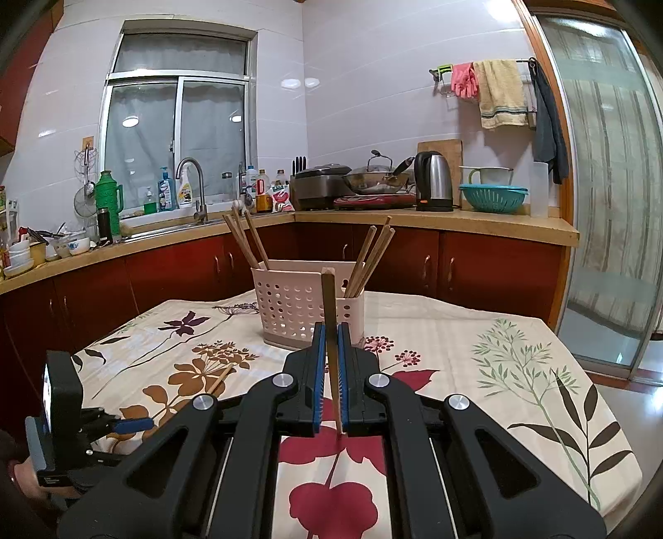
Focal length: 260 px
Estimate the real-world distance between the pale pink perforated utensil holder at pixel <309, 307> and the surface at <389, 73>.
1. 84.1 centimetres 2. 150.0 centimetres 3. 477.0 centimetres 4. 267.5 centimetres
2
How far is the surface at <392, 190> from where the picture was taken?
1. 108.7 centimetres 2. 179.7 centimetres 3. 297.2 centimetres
1
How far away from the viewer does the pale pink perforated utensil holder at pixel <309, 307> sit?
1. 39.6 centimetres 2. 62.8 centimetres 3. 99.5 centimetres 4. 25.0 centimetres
1
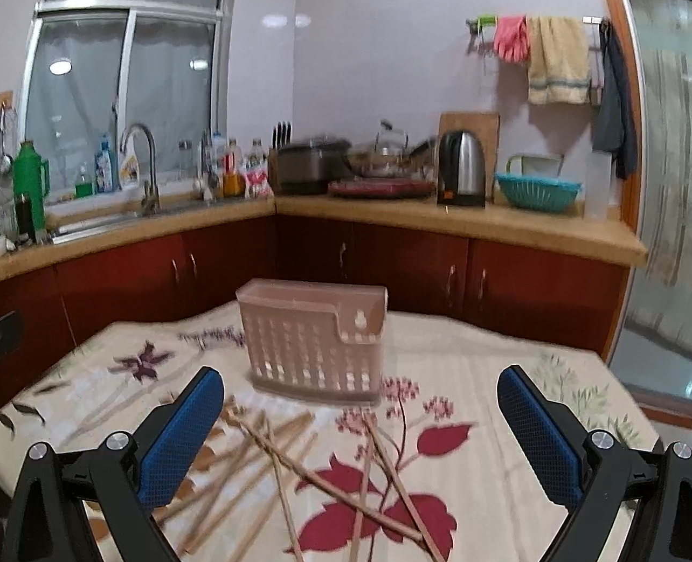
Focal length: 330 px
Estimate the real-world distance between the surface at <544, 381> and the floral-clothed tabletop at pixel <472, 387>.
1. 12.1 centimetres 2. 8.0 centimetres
1
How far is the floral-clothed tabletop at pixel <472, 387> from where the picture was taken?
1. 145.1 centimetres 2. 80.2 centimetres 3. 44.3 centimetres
3
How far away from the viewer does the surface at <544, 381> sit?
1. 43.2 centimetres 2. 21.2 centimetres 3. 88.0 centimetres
1
